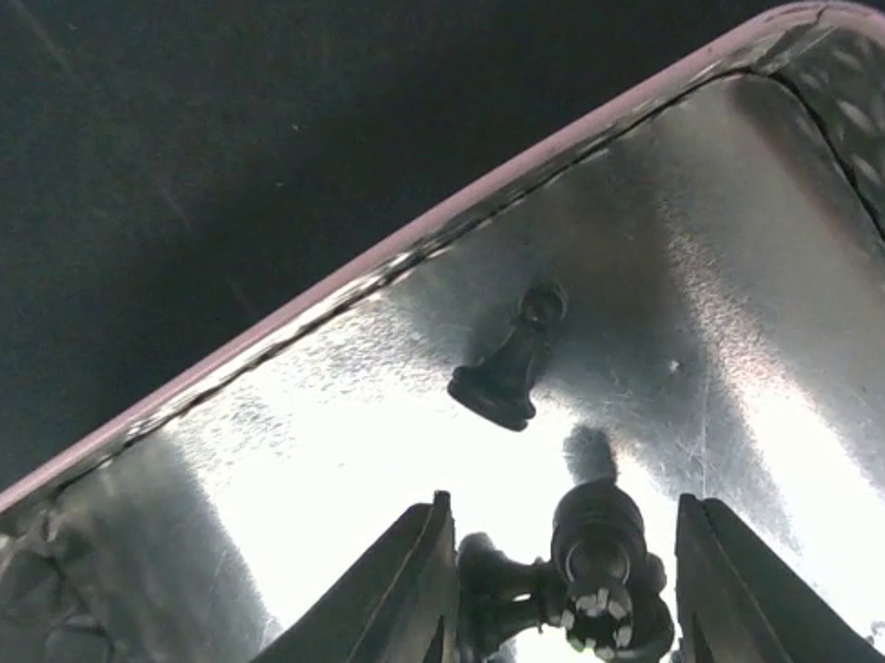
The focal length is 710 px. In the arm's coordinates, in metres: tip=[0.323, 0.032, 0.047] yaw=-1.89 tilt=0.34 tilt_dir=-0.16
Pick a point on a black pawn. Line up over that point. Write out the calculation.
Black pawn: at (493, 387)
Going straight down, the gripper lands at: (575, 451)
Offset right in the picture: about -0.012 m
Offset up in the picture: about 0.015 m
Picture right, in the arm's axes = (cos(yaw), sin(yaw)) = (cos(-1.89), sin(-1.89)) = (-0.314, -0.949)
Picture up, in the arm's axes = (-sin(yaw), cos(yaw)) = (0.949, -0.314)
Move = offset right * picture right + offset up * picture up = -0.012 * (-0.314, -0.949) + 0.015 * (0.949, -0.314) = (0.018, 0.007) m
Goal = tip + move = (0.323, 0.032) + (0.018, 0.007) = (0.341, 0.039) m
Distance to move = sqrt(0.018^2 + 0.007^2) = 0.019 m
Lined up before moving (within 0.02 m)? 0.019 < 0.02, so yes
